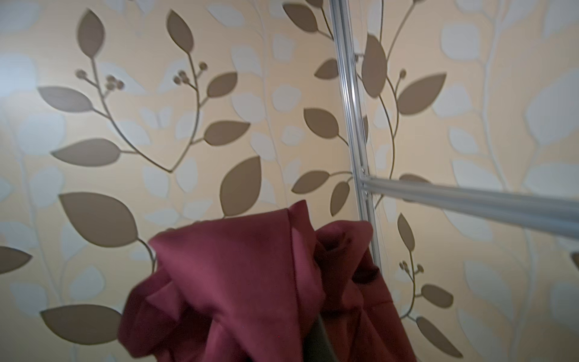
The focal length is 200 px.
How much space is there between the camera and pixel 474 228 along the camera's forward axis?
1.088 feet

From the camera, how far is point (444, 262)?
39.5cm

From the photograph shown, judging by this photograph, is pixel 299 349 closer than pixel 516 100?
Yes

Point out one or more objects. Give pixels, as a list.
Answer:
- cloth (238, 282)

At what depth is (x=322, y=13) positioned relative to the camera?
1.756ft

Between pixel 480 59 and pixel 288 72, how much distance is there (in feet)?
1.242

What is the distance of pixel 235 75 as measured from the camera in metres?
0.486

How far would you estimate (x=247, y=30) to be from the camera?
485 mm

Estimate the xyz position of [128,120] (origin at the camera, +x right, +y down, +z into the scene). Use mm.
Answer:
(-351, -109, 429)

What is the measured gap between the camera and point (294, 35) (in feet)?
1.702

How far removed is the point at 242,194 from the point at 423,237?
0.418 m

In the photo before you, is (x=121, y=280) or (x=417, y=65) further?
(x=121, y=280)

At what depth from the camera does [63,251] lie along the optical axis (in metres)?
0.413

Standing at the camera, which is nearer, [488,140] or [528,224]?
[528,224]

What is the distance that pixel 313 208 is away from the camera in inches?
22.57

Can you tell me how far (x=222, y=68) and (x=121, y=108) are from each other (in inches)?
8.91

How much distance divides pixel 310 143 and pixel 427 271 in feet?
1.269

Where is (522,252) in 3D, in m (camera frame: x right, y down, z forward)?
(0.311, 0.098, 0.278)
